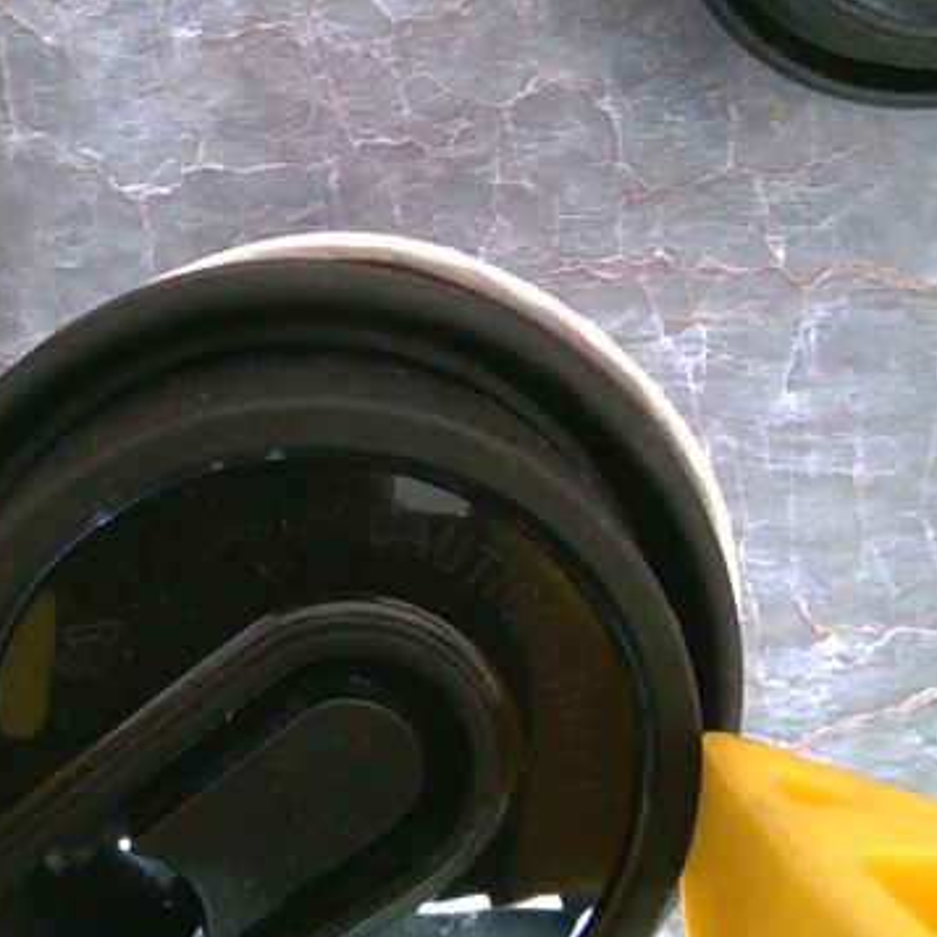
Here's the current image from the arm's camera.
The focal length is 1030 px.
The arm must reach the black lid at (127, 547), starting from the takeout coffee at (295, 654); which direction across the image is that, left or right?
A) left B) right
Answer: A
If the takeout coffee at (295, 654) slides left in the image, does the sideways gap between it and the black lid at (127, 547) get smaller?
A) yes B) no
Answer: A
